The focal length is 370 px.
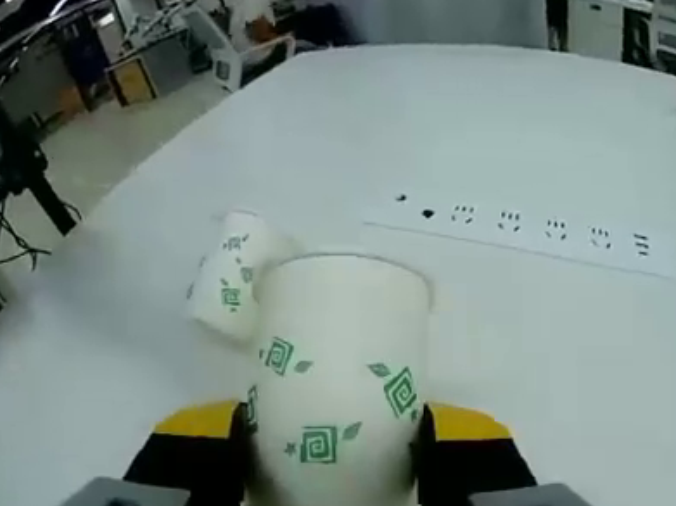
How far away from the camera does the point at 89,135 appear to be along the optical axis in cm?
383.5

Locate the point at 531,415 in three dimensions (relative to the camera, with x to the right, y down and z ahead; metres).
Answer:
(0.115, 0.098, 0.179)

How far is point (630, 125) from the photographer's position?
361 mm

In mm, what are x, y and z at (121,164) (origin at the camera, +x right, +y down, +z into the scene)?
(-1810, -713, 2595)

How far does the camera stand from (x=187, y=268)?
1.116 ft

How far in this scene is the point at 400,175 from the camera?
0.374m

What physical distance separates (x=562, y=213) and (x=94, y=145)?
444.0 centimetres

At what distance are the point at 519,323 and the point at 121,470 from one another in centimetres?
30.2

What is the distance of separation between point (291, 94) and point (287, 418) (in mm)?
666

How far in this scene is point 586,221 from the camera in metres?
0.270

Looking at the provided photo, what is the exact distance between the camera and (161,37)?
393.3 cm

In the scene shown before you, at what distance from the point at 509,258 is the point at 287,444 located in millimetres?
239

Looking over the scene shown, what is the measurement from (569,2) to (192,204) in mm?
2339

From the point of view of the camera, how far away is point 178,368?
256 mm

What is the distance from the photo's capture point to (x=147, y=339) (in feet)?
0.927

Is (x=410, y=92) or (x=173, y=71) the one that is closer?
(x=410, y=92)

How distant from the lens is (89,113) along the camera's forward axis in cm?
480.9

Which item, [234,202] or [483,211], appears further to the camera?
[234,202]

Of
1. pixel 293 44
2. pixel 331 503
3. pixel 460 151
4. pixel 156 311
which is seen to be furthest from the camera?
pixel 293 44

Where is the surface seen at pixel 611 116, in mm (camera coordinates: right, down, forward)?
(393, -186, 384)

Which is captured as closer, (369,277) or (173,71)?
(369,277)

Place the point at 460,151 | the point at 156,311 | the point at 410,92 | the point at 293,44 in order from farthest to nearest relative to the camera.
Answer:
the point at 293,44 > the point at 410,92 > the point at 460,151 > the point at 156,311

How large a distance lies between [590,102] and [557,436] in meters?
0.492
